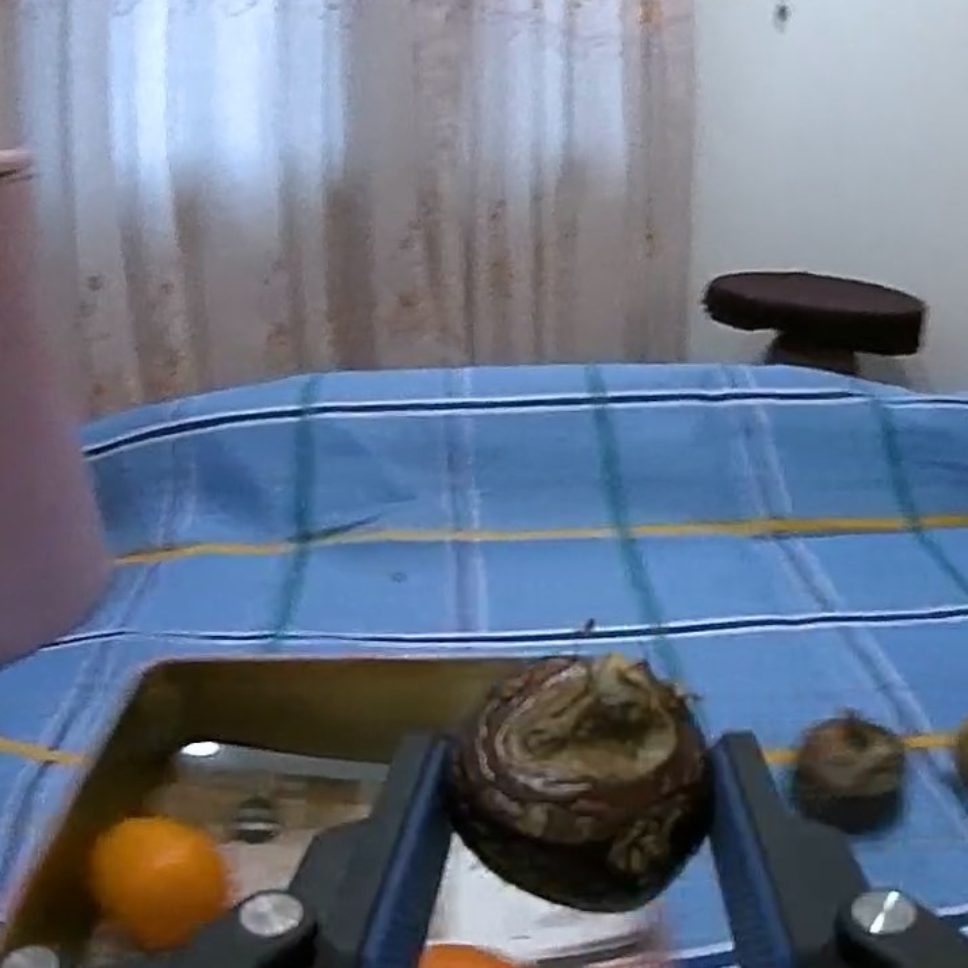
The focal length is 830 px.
In camera coordinates, the dark purple fruit at pixel 583,792 has a depth of 10.4 cm.
In reality, the dark purple fruit at pixel 583,792 is 3.5 cm wide.
